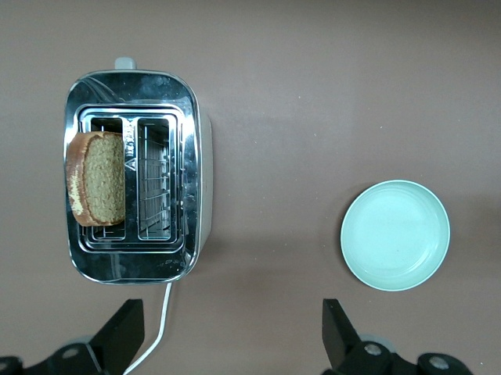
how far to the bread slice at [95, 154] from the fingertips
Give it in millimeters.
239 millimetres.
